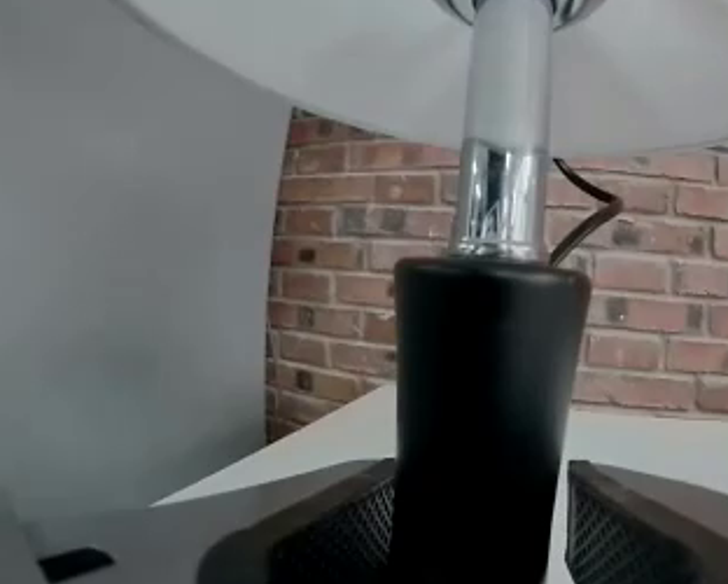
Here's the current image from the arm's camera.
- What distance is there between the surface at x=206, y=489 and the surface at x=274, y=440?
(a) 54.4 centimeters (b) 26.8 centimeters
- a
- Please give distance of the surface at x=425, y=204 from the surface at x=610, y=244.
(a) 29.2 centimeters (b) 54.8 centimeters
- a
- How far from the camera would you say the surface at x=610, y=244 is?
(a) 41.2 centimeters (b) 70.7 centimeters
- a
- what depth is the surface at x=274, y=440 at
(a) 135.5 centimeters (b) 491.5 centimeters (c) 258.1 centimeters (d) 71.1 centimeters
- d
- For my depth test, please say which of the surface at x=176, y=358 and the surface at x=425, y=204 is the farther object.
(a) the surface at x=176, y=358 (b) the surface at x=425, y=204
- b
- Say the depth of the surface at x=206, y=489.
(a) 80.2 centimeters (b) 50.9 centimeters (c) 32.3 centimeters (d) 20.5 centimeters
- d
